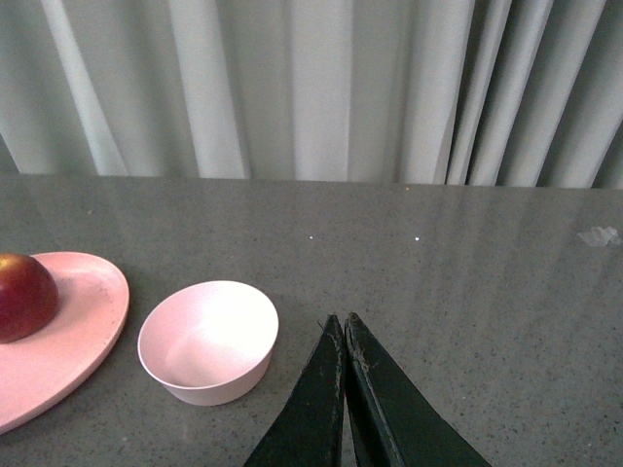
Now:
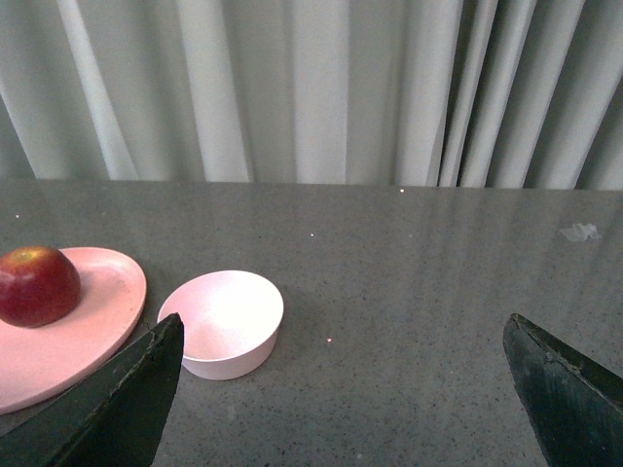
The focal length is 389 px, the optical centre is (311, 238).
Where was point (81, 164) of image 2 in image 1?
[68, 159]
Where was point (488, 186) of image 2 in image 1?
[499, 184]
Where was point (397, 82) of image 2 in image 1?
[404, 72]
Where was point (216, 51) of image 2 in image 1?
[209, 37]
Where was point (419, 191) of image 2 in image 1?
[425, 189]
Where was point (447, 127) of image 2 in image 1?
[456, 122]
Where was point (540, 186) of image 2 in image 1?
[556, 183]
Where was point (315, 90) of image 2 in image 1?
[316, 81]
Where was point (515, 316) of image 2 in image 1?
on the gripper
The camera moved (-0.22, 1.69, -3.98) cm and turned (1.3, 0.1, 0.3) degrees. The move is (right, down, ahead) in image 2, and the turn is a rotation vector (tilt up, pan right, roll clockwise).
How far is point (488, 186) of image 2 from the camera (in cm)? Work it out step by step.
Match in image 1: (499, 184)
Lens distortion: small
With the camera's turn undone = (499, 184) rotated by (-1.3, -0.1, -0.3) degrees = (497, 192)
Shift in x = 497 - 488 = 9 px, too small to triangulate
Depth by eye ≈ 71.8 cm
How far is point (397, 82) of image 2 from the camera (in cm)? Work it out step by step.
Match in image 1: (404, 72)
Lens distortion: small
With the camera's turn undone = (404, 72) rotated by (-1.3, -0.1, -0.3) degrees = (402, 82)
Shift in x = 402 - 397 = 5 px, too small to triangulate
Depth by eye ≈ 63.0 cm
